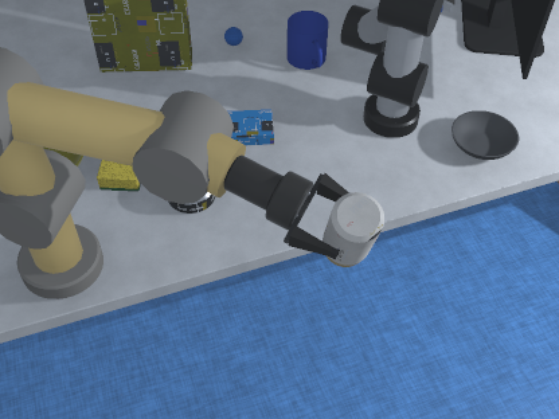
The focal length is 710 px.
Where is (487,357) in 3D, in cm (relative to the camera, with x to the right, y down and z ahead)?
(53.7, 38.4, 183.2)

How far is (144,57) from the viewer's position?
1.449 metres

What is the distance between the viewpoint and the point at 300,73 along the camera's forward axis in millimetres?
1479

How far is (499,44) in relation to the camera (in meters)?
1.531

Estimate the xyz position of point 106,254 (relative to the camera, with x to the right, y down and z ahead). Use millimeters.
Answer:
(-286, 74, 1175)

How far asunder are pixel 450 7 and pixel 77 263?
0.906 m

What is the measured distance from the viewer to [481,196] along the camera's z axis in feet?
4.189

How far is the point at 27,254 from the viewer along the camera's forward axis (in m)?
1.130

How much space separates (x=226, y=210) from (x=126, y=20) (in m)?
0.443

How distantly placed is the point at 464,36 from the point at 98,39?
0.775 metres

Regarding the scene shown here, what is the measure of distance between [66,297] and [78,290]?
0.021 meters

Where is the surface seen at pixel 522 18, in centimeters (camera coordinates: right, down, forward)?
(47.3, -37.3, 138.6)

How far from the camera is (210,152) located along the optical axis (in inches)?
34.63

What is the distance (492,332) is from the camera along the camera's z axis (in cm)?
188.1

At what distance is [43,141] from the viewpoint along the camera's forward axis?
0.884m

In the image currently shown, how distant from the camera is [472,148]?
1337mm

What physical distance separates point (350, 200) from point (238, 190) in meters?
0.145
